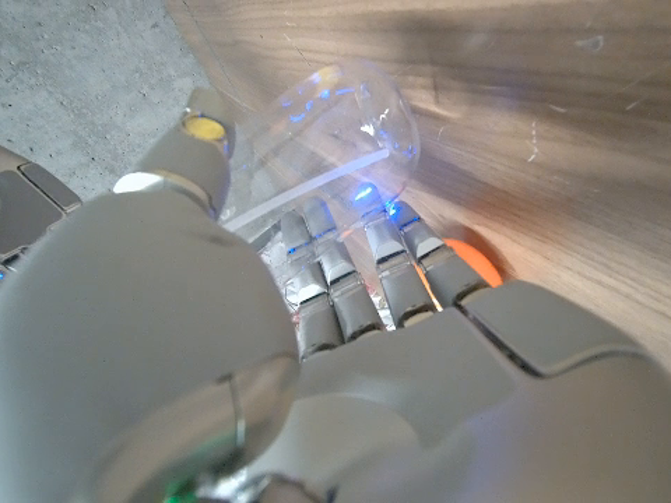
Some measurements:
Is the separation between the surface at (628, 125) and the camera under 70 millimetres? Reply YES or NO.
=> NO
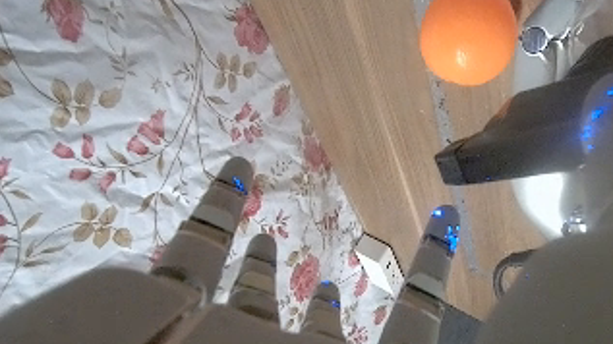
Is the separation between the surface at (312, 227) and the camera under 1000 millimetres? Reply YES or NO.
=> YES
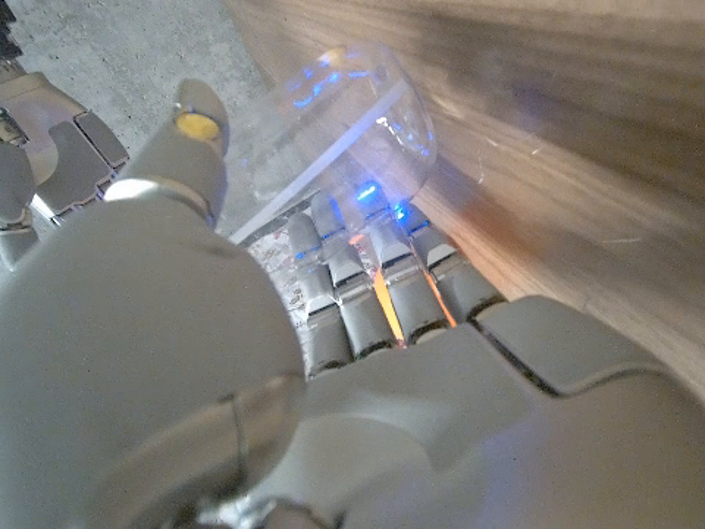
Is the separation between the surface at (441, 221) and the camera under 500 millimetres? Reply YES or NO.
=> YES
